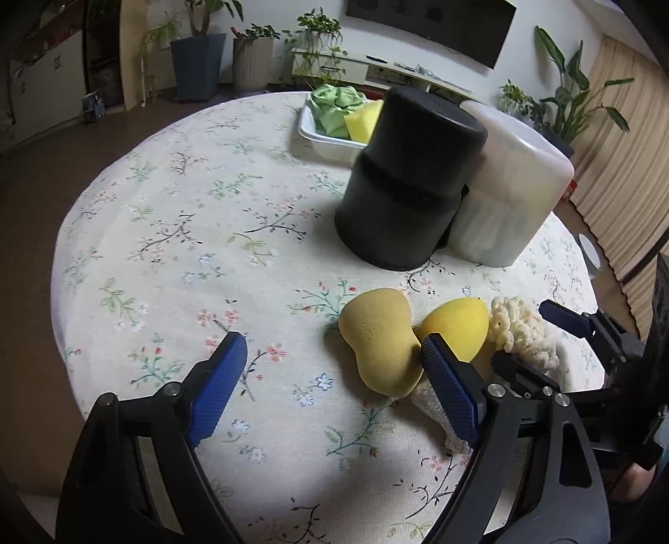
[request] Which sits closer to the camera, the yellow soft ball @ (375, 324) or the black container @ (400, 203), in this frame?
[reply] yellow soft ball
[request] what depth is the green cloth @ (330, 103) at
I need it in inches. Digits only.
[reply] 11
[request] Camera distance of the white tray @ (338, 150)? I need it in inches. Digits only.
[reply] 9
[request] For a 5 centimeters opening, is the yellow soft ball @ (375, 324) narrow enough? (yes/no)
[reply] yes
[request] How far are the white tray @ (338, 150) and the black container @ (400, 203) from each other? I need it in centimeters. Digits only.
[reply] 13
